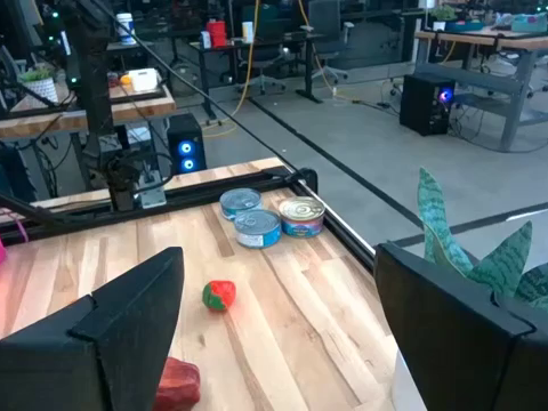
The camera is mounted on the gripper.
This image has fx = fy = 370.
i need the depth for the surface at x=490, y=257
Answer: 12.9 in
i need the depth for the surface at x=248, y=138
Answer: 146.8 in
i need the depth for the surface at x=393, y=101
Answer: 179.9 in
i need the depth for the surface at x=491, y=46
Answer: 124.4 in
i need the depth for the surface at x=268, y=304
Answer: 21.6 in
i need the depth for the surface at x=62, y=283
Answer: 23.6 in
